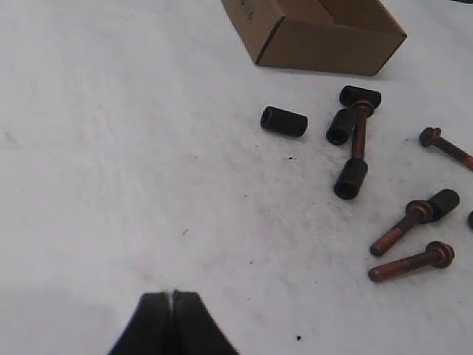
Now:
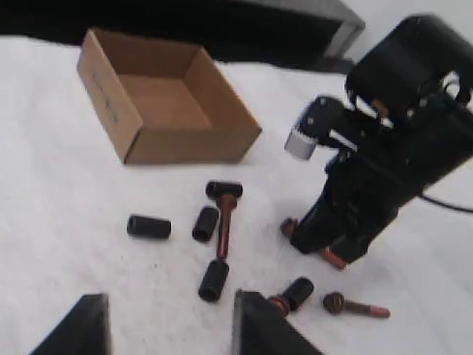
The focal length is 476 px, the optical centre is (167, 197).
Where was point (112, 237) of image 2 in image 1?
[246, 127]
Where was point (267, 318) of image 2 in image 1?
on the gripper
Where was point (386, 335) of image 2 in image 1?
out of view
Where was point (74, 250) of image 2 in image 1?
[211, 133]
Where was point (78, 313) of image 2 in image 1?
on the gripper
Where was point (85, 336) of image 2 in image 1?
on the gripper
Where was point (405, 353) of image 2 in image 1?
out of view
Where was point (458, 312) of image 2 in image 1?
out of view
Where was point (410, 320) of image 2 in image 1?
out of view
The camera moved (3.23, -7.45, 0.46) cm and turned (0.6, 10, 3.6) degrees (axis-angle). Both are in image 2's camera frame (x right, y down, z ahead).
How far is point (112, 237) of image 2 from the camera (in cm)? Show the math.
Match in image 1: (246, 127)
Lens distortion: small
Corrected for the turn = (246, 127) rotated by (-0.6, -10, -3.6) degrees = (158, 131)
Shift in y = 131 − 237 = -106 px
Pixels from centre = 131 − 197 = -66 px
Depth = (focal length × move down − pixels from centre × move ahead) / shift = (476 × (-7.45) − (-66) × 0.46) / (-106) = (-3546.2 − (-30.36)) / (-106) = -3515.84 / (-106) = 33.2 cm
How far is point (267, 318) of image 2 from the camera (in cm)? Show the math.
Match in image 1: it moves with the camera, so can't triangulate
Estimated depth ≈ 10.1 cm
